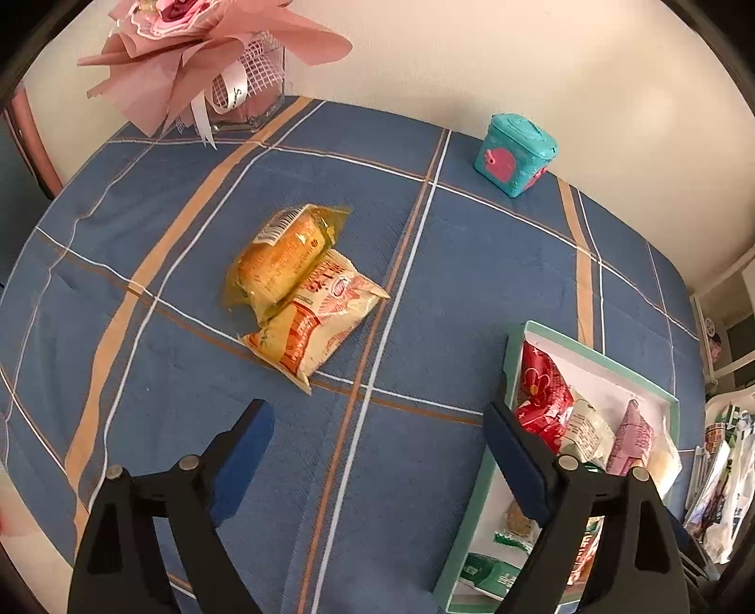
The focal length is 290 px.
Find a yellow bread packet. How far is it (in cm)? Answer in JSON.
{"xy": [334, 299], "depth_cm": 18.6}
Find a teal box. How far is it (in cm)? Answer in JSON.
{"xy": [517, 152], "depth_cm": 25.5}
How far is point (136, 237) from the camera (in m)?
0.219
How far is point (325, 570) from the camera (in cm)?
14.4
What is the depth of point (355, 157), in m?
0.292
